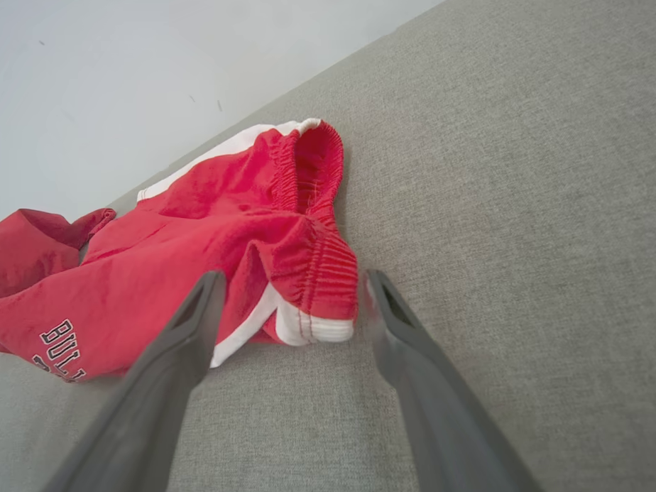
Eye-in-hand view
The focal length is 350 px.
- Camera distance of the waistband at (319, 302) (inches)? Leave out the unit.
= 5.1
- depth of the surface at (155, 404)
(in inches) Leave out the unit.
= 2.5
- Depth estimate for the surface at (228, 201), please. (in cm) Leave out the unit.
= 26.6
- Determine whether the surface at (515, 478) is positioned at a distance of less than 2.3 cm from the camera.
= no
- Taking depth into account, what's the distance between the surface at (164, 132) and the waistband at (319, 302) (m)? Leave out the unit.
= 0.629
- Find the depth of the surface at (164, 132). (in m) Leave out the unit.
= 0.628
